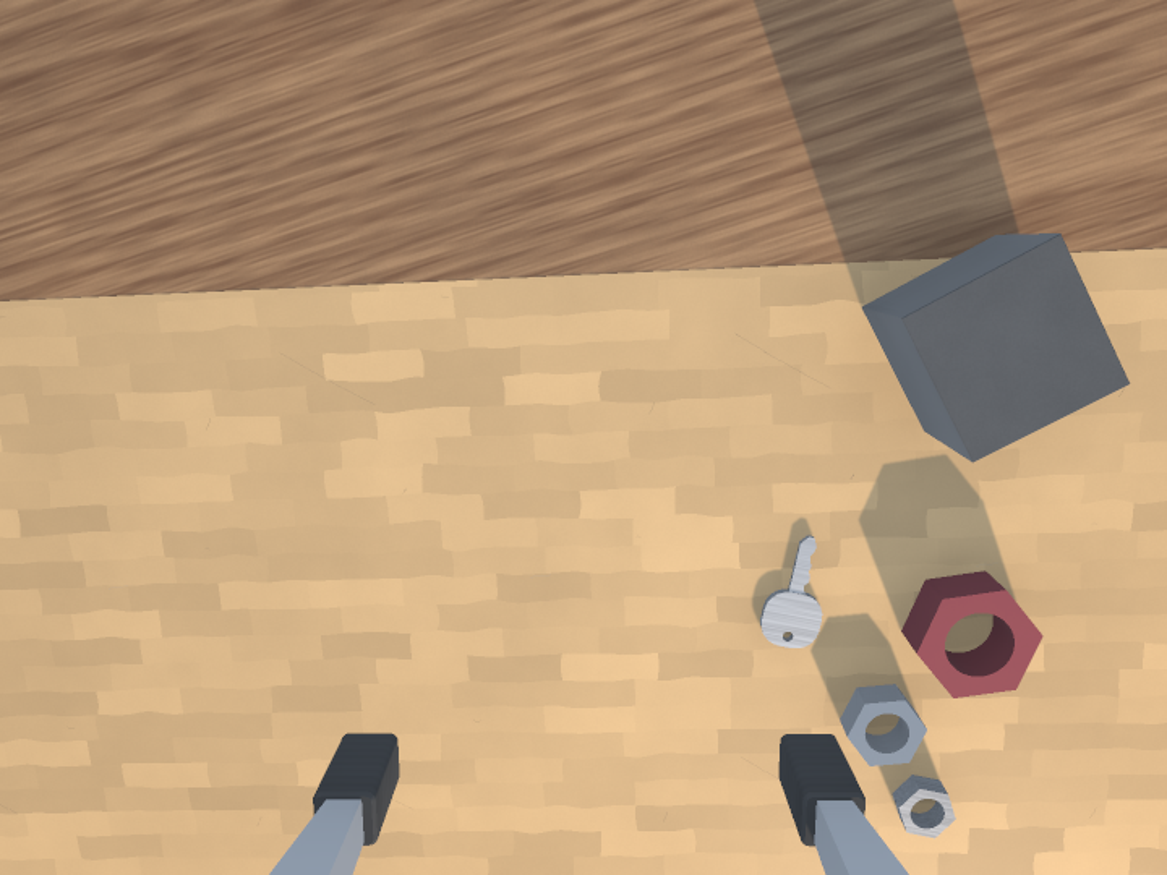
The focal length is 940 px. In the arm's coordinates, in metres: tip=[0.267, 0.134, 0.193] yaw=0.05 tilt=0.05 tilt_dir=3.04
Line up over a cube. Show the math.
Cube: at (997, 342)
Where the gripper would land: (613, 464)
Gap right in the picture ≈ 0.117 m
Gap up in the picture ≈ 0.051 m
Picture right, in the arm's axes = (cos(yaw), sin(yaw)) = (cos(0.05), sin(0.05)) = (0.999, 0.050)
Picture up, in the arm's axes = (-sin(yaw), cos(yaw)) = (-0.050, 0.999)
Move = gap right * picture right + gap up * picture up = 0.117 * (0.999, 0.050) + 0.051 * (-0.050, 0.999) = (0.114, 0.057) m
Target = tip + move = (0.267, 0.134) + (0.114, 0.057) = (0.381, 0.191) m
Distance to move = sqrt(0.114^2 + 0.057^2) = 0.127 m
Lined up before the move (within 0.02 m)? 0.127 >= 0.02, so no
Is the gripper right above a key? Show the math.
Key: at (793, 605)
Where the gripper would land: (613, 464)
Gap right in the picture ≈ 0.068 m
Gap up in the picture ≈ -0.052 m
Picture right, in the arm's axes = (cos(yaw), sin(yaw)) = (cos(0.05), sin(0.05)) = (0.999, 0.050)
Picture up, in the arm's axes = (-sin(yaw), cos(yaw)) = (-0.050, 0.999)
Move = gap right * picture right + gap up * picture up = 0.068 * (0.999, 0.050) + (-0.052) * (-0.050, 0.999) = (0.071, -0.049) m
Target = tip + move = (0.267, 0.134) + (0.071, -0.049) = (0.338, 0.085) m
Distance to move = sqrt(0.071^2 + (-0.049)^2) = 0.086 m
Lined up (within 0.02 m)? 0.086 >= 0.02, so no
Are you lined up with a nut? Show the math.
Nut: at (892, 741)
Where the gripper would land: (613, 464)
Gap right in the picture ≈ 0.107 m
Gap up in the picture ≈ -0.106 m
Picture right, in the arm's axes = (cos(yaw), sin(yaw)) = (cos(0.05), sin(0.05)) = (0.999, 0.050)
Picture up, in the arm's axes = (-sin(yaw), cos(yaw)) = (-0.050, 0.999)
Move = gap right * picture right + gap up * picture up = 0.107 * (0.999, 0.050) + (-0.106) * (-0.050, 0.999) = (0.112, -0.101) m
Target = tip + move = (0.267, 0.134) + (0.112, -0.101) = (0.379, 0.033) m
Distance to move = sqrt(0.112^2 + (-0.101)^2) = 0.151 m
Lined up (within 0.02 m)? 0.151 >= 0.02, so no
